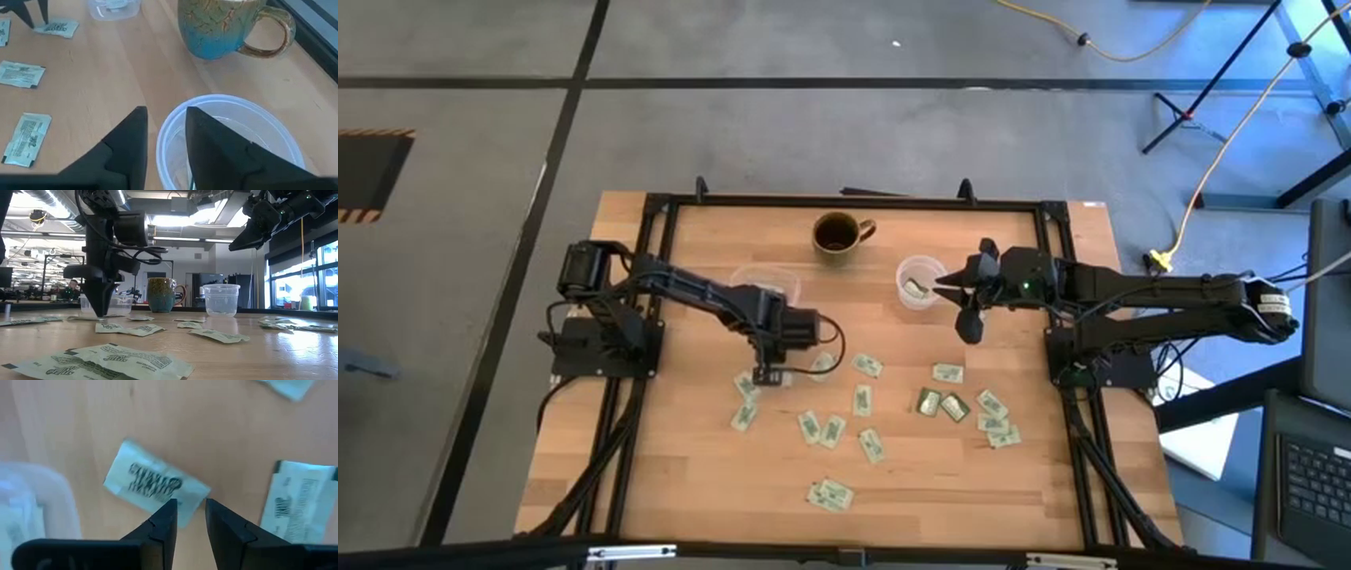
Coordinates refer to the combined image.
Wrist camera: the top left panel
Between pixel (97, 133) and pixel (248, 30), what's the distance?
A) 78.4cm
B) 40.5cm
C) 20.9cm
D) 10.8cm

C

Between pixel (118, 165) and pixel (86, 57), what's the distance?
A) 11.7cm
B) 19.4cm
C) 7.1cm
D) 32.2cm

D

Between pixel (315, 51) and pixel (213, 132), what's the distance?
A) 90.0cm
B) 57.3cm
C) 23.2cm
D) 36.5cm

D

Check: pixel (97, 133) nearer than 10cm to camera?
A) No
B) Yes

A

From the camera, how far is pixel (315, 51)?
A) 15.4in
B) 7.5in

A

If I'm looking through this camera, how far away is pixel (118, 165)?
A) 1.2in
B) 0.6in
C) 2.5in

C

